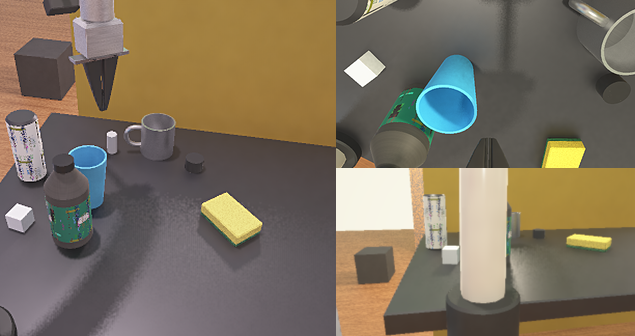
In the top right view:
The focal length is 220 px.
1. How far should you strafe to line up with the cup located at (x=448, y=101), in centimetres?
Left: 5.5 centimetres.
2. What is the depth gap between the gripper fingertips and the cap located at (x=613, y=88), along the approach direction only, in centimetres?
Around 14.4 centimetres.
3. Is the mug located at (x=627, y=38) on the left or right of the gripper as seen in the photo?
Right.
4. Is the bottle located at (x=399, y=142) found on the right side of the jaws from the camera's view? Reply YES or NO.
NO.
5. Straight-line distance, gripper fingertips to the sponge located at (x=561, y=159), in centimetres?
Around 26.8 centimetres.
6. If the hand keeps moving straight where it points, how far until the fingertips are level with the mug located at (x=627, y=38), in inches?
Around 6.2 inches.
